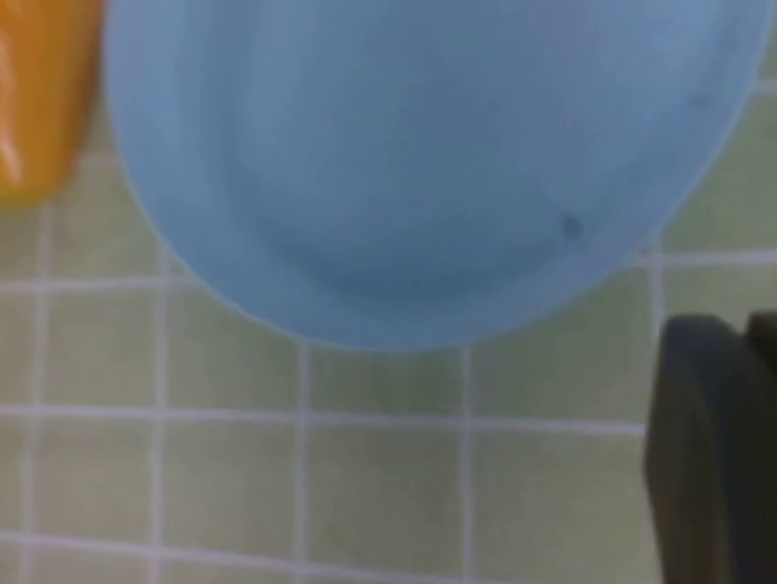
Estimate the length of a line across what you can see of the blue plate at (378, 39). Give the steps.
Physical size ≈ 18.8 cm
Endpoints: (105, 39), (766, 39)
Size in the image = 766 - 105 = 661 px
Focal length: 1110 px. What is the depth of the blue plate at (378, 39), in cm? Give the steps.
Distance from the camera = focal length × physical size / size in the image = 1110 × 18.8 / 661 = 31.6 cm
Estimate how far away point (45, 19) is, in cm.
34.0
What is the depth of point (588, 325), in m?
0.286
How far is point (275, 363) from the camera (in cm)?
32.9
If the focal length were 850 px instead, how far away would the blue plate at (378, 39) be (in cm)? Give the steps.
Distance from the camera = focal length × physical size / size in the image = 850 × 18.8 / 661 = 24.2 cm
